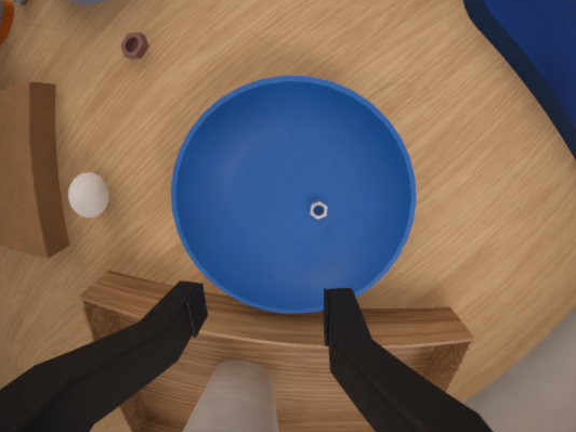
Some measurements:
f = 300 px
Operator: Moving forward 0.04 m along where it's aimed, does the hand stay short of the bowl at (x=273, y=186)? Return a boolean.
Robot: true
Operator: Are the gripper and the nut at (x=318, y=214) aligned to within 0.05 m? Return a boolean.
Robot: true
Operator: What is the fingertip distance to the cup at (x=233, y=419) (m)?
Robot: roughly 0.116 m
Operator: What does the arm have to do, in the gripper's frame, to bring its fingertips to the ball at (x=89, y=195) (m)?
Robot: left: 0.123 m, up: 0.024 m and forward: 0.059 m
